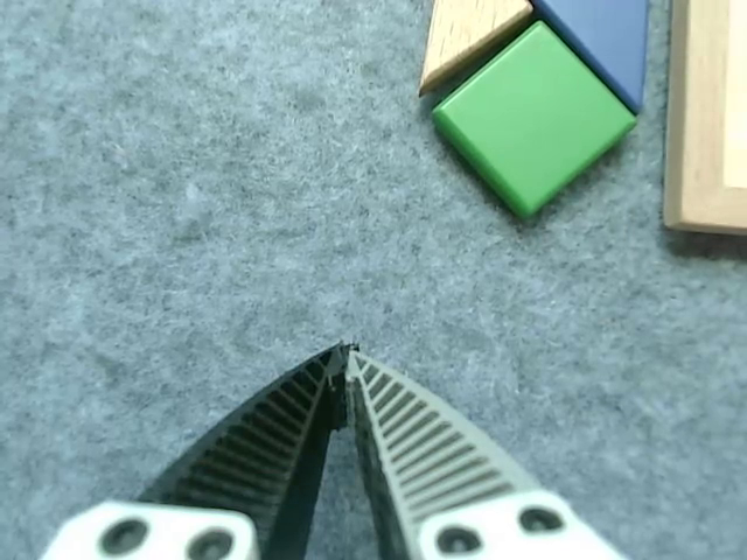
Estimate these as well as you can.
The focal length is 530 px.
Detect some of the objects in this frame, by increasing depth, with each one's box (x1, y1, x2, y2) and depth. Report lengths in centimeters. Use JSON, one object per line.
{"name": "natural wooden block", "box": [664, 0, 747, 235], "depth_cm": 12.3}
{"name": "green block", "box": [433, 22, 636, 217], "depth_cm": 12.7}
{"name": "blue block", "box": [532, 0, 649, 113], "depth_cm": 12.7}
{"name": "natural wooden block", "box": [420, 0, 532, 94], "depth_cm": 12.9}

